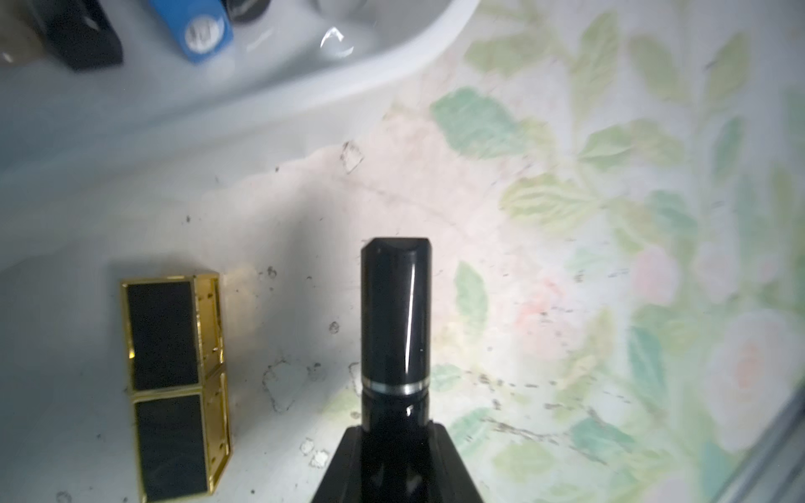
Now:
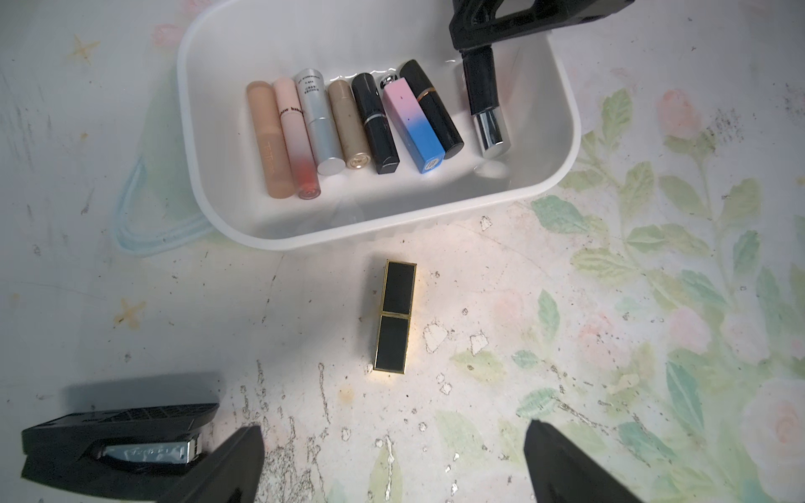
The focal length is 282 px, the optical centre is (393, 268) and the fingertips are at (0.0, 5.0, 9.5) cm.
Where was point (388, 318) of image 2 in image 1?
[151, 404]
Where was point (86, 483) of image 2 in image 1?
out of view
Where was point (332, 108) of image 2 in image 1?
out of view
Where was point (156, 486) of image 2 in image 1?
out of view
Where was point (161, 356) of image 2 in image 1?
out of view
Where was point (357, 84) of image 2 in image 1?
out of view
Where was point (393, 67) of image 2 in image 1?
out of view
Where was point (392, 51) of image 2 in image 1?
out of view
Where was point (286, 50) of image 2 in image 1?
out of view
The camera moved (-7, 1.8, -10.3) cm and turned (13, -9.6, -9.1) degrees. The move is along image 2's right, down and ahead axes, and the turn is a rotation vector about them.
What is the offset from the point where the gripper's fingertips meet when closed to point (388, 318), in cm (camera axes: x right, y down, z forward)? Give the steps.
Same point in image 1: (151, 404)
Lens distortion: small
Corrected for the turn = (151, 404) rotated by (-13, 9.6, 9.1) degrees = (178, 430)
Disparity in x = 178 - 388 = -210 px
Pixels from centre = 178 - 393 = -215 px
Depth = (focal length * move right - pixels from centre * move ahead) / disparity = (282 * (-7) - (-215) * (-10.3)) / (-210) = (-1974 - 2214.5) / (-210) = -4188.5 / (-210) = 19.9 cm
Right of the camera ≈ -0.3 cm
Down from the camera ≈ 3.3 cm
From the fingertips = (right, down, depth) - fingertips = (-0.3, 3.3, 19.9) - (0.0, 5.0, 9.5) = (-0.3, -1.7, 10.4) cm
Between the fingers? no
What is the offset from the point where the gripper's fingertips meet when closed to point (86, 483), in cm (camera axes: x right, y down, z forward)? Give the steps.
Same point in image 1: out of view, so can't triangulate
Depth ≈ 16.6 cm
Right of the camera ≈ -18.3 cm
Down from the camera ≈ 11.8 cm
From the fingertips = (right, down, depth) - fingertips = (-18.3, 11.8, 16.6) - (0.0, 5.0, 9.5) = (-18.3, 6.8, 7.1) cm
Between the fingers? no
